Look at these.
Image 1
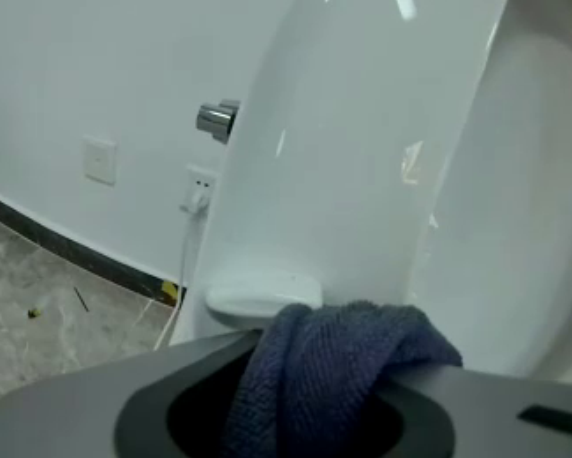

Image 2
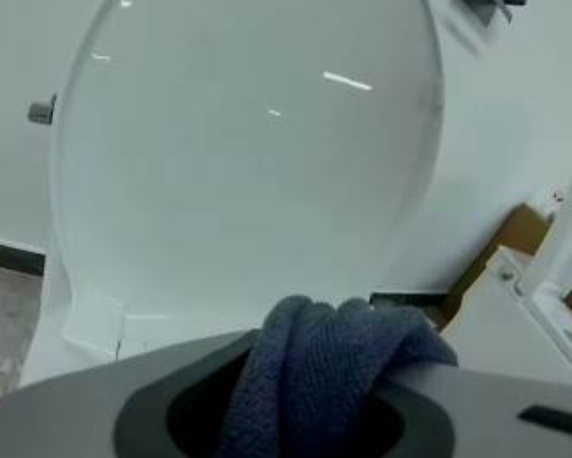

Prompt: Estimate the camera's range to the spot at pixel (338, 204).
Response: 25.7 centimetres

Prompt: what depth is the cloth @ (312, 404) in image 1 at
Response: 7.5 centimetres

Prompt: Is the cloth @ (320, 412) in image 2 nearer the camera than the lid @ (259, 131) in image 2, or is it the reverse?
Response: the cloth

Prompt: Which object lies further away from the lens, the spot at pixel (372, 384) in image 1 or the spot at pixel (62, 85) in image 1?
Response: the spot at pixel (62, 85) in image 1

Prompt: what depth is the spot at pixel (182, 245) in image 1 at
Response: 56.7 centimetres

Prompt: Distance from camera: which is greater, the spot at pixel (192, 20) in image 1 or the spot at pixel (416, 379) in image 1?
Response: the spot at pixel (192, 20) in image 1

